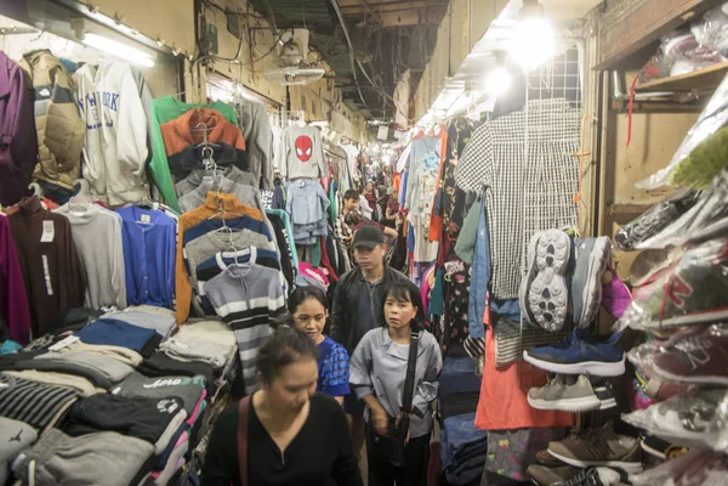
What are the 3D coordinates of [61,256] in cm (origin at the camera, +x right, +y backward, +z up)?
(-171, -264, -8)

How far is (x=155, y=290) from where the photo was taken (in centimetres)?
302

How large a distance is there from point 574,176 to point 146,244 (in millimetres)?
2654

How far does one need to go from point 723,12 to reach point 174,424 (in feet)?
7.86

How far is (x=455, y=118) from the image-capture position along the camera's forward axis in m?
3.59

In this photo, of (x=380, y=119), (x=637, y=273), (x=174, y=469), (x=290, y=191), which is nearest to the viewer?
(x=174, y=469)

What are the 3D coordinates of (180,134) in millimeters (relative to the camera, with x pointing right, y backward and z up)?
(-1311, -3334, 774)

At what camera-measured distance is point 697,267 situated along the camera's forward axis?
107 centimetres

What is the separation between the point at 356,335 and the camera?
10.2ft

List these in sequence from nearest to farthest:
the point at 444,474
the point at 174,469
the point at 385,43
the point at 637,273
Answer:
1. the point at 174,469
2. the point at 637,273
3. the point at 444,474
4. the point at 385,43

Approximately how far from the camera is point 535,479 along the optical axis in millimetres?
2500

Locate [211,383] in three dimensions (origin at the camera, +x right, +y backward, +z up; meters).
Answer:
(-0.77, -2.37, -0.71)

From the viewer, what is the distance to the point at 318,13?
614 centimetres

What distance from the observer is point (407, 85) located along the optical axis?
9.54 metres

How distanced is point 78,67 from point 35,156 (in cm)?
71

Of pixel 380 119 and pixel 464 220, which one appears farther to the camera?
pixel 380 119

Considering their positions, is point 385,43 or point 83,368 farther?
point 385,43

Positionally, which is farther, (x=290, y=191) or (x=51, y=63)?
(x=290, y=191)

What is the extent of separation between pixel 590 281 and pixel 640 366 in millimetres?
942

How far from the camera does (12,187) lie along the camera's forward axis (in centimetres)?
250

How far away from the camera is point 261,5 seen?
21.7 ft

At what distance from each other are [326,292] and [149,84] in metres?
2.61

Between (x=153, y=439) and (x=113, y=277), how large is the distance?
4.99ft
